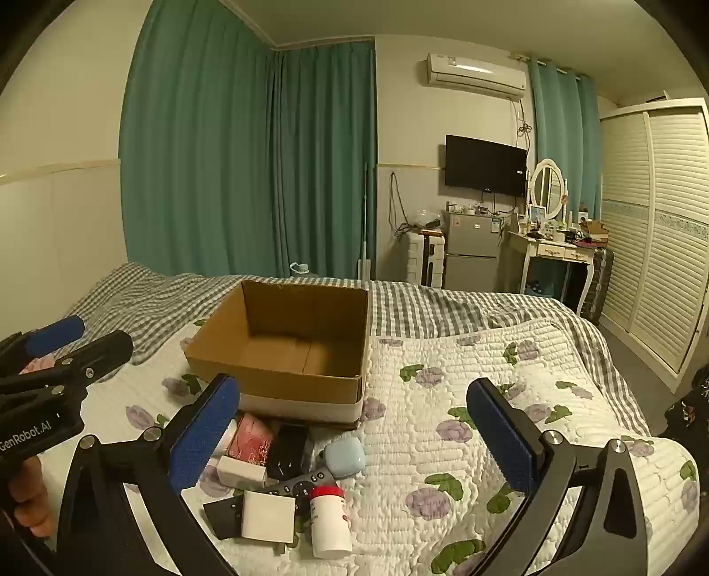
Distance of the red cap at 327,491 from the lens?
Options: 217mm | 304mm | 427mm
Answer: 217mm
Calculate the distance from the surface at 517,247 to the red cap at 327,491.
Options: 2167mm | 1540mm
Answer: 2167mm
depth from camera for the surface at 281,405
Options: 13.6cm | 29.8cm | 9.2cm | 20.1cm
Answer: 29.8cm
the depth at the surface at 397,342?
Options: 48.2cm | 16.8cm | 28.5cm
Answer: 48.2cm
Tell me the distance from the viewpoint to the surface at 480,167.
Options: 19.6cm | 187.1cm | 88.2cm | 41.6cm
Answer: 187.1cm
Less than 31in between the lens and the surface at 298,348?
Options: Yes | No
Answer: Yes
